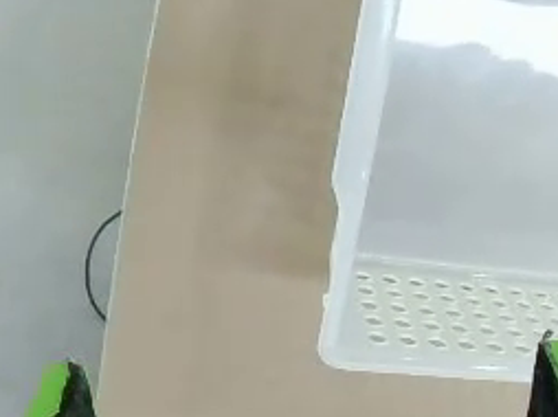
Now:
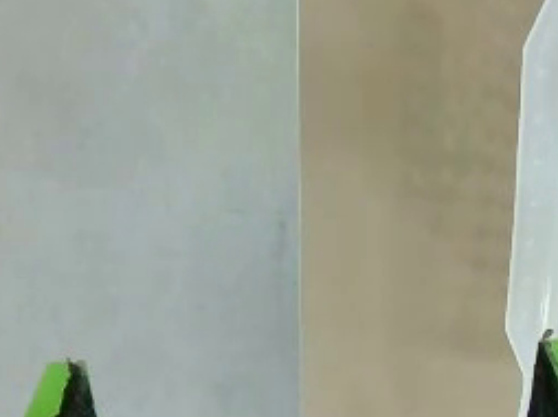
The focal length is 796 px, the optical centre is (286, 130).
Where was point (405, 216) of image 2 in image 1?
[225, 142]
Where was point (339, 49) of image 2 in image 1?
[194, 2]
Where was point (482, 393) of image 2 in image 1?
[272, 306]
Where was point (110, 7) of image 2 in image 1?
out of view
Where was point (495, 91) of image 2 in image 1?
[308, 46]
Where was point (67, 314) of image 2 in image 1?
out of view
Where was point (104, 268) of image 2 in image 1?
out of view
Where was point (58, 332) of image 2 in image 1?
out of view
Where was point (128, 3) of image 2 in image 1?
out of view
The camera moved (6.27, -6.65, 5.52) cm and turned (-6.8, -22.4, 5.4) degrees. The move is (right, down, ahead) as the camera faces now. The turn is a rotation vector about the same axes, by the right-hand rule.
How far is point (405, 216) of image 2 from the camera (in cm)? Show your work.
Same point in image 1: (225, 142)
Lens distortion: small
With the camera's turn undone = (225, 142) rotated by (6.8, 22.4, -5.4) degrees = (542, 35)
Shift in y = 35 - 216 = -181 px
Pixels from centre = 35 - 130 = -95 px
Depth = (focal length * move down - pixels from centre * move ahead) / shift = (796 * (-6.65) - (-95) * 5.52) / (-181) = (-5293.4 - (-524.4)) / (-181) = -4769 / (-181) = 26.3 cm
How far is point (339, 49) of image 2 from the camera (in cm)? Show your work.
Same point in image 1: (194, 2)
Lens distortion: small
With the camera's turn undone = (194, 2) rotated by (6.8, 22.4, -5.4) degrees = (496, -109)
Shift in y = -109 - 49 = -158 px
Pixels from centre = -109 - 130 = -239 px
Depth = (focal length * move down - pixels from centre * move ahead) / shift = (796 * (-6.65) - (-239) * 5.52) / (-158) = (-5293.4 - (-1319.28)) / (-158) = -3974.12 / (-158) = 25.2 cm
